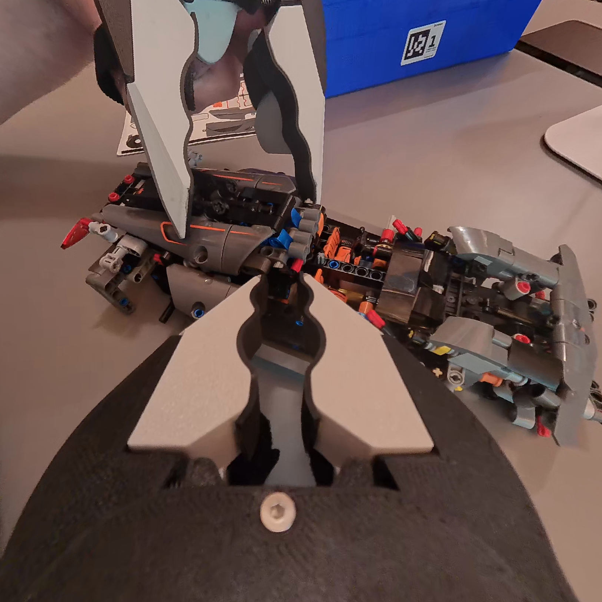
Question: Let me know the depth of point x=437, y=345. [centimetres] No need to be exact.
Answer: 14 cm

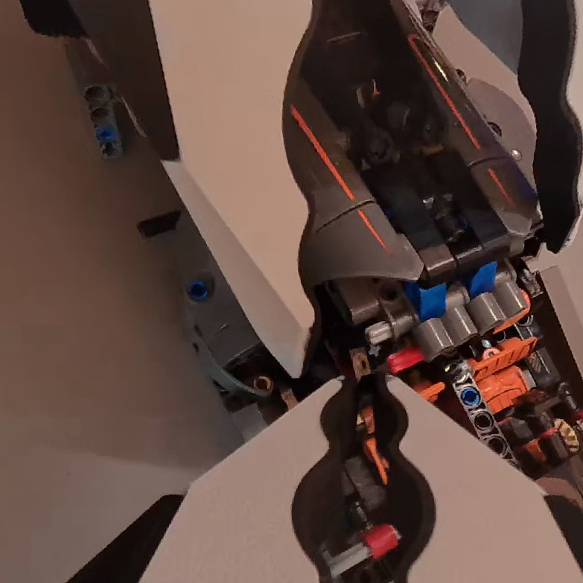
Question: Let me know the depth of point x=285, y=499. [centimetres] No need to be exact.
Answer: 9 cm

